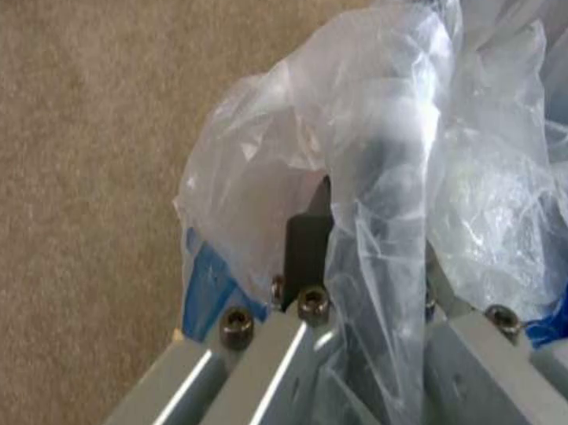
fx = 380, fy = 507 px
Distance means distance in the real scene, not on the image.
distance between pixel 139,121 and pixel 268,152: 371 millimeters
pixel 448,371 / pixel 35,277 distance: 415 millimeters
Euclidean pixel 5,104–pixel 245,38: 290 millimeters
pixel 5,104 camera distance: 427 millimeters
nearest to cam (pixel 139,121|pixel 528,159): pixel 528,159
farther of pixel 245,38 and pixel 268,152: pixel 245,38
pixel 448,371 distance to camera: 89 millimeters
